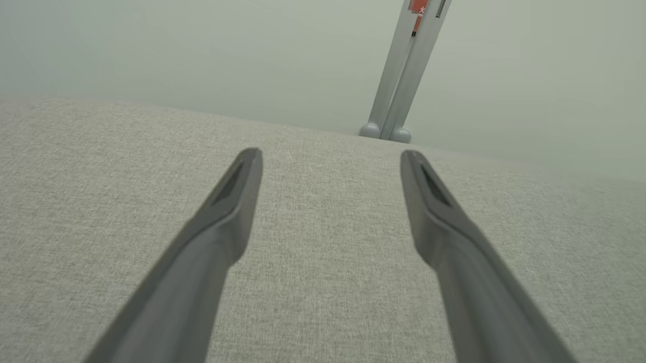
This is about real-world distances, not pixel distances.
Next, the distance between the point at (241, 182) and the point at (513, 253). It comes to 24.8 centimetres.
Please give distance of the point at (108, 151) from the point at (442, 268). It comes to 28.4 centimetres.
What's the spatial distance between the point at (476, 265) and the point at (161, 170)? ~25.2 centimetres
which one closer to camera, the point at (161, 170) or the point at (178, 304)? The point at (178, 304) is closer.
